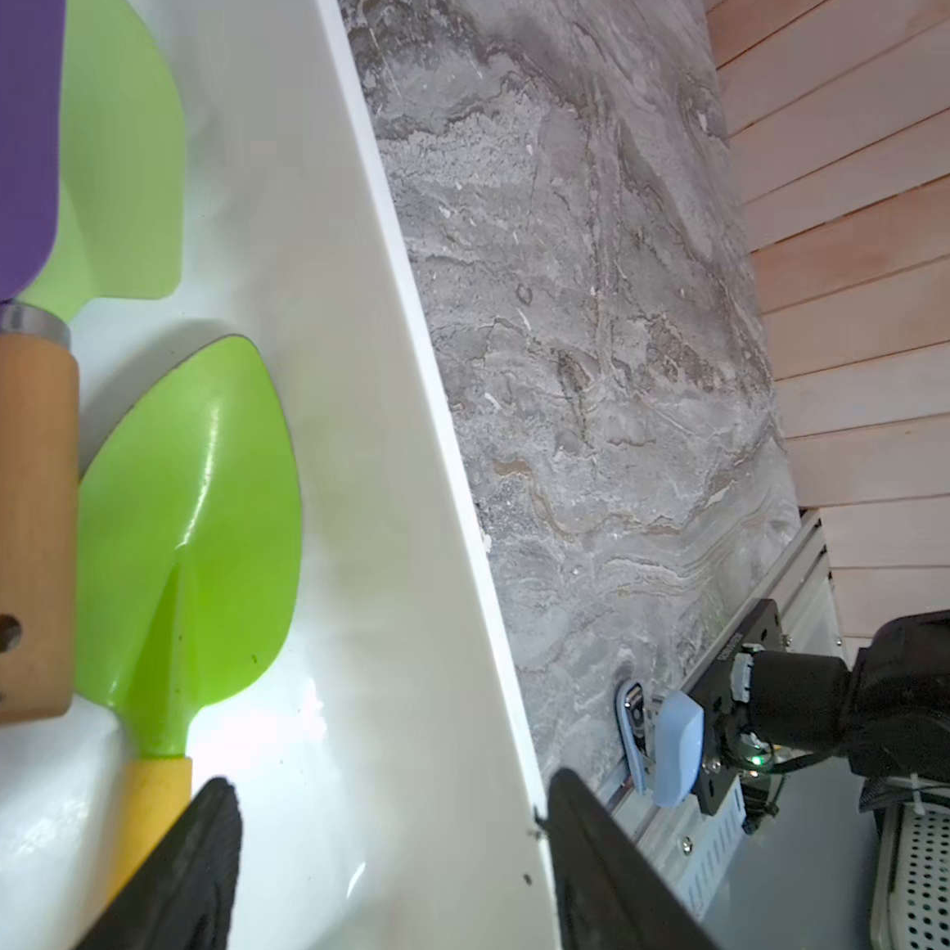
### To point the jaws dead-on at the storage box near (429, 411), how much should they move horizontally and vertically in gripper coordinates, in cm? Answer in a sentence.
The sideways and vertical offset from the gripper's axis to the storage box near (429, 411) is 0.9 cm to the right and 4.2 cm up.

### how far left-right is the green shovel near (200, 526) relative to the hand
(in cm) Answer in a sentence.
The lateral offset of the green shovel near (200, 526) from the gripper fingertips is 5.5 cm to the left.

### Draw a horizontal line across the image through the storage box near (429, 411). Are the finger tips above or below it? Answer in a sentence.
In the image, the finger tips are below the storage box near (429, 411).

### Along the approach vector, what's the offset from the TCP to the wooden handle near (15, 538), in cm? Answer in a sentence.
Depth-wise, along the approach, the wooden handle near (15, 538) lies in front of the fingers by 3.4 cm.

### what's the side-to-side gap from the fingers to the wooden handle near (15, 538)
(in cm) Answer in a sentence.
To be in line with the wooden handle near (15, 538), the fingertips should slide 7.8 cm to the left.

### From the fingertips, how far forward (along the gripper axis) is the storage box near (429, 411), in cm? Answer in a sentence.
The gripper's remaining advance to be level with the storage box near (429, 411) is 6.8 cm.

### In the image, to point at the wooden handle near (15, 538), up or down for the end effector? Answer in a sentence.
Seen from the hand camera, aiming at the wooden handle near (15, 538) calls for a shift up.

